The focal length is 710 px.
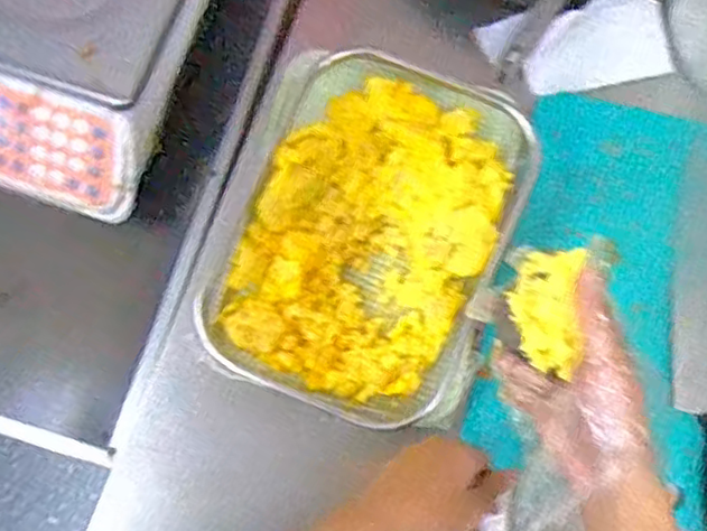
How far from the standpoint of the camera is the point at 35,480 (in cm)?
61.4

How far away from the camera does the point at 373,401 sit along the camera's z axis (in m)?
0.573

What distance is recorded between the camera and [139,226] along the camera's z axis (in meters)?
0.676

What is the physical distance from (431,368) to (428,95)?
231mm

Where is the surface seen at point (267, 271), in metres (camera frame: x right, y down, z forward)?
(-0.072, 0.006, 0.600)

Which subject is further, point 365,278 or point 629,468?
point 365,278

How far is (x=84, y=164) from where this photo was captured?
63.6 centimetres

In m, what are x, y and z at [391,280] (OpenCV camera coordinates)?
(0.034, 0.013, 0.612)

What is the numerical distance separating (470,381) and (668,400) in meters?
0.167

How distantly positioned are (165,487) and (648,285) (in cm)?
45.4

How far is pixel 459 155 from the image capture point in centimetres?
60.0

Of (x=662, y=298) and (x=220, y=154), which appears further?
(x=220, y=154)

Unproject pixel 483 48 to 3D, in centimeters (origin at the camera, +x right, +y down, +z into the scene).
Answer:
(12.3, -20.3, 66.4)

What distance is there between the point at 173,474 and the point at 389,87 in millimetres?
384

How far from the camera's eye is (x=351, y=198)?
0.613 meters

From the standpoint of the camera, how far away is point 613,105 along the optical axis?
64.6 cm

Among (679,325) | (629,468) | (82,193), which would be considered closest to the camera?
(629,468)

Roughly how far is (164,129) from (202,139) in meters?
0.043

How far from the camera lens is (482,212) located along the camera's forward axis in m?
0.601

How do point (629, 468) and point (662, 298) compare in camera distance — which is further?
point (662, 298)

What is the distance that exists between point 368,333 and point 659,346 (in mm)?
247

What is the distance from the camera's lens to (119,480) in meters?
0.613

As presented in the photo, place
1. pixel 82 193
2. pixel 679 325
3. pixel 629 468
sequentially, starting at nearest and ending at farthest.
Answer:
pixel 629 468 < pixel 679 325 < pixel 82 193
